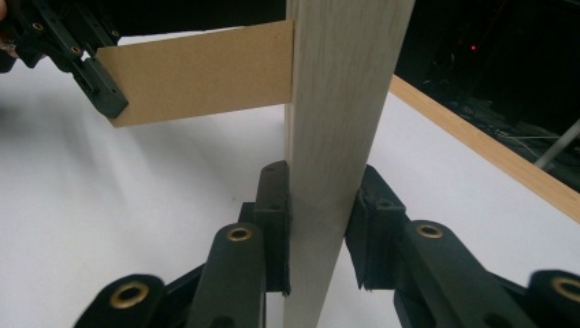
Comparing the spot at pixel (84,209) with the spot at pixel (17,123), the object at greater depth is the spot at pixel (17,123).
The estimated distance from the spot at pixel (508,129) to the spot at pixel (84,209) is 2155 millimetres.
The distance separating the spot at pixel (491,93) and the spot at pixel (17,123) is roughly 2240 millimetres.
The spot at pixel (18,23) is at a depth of 198 millimetres.
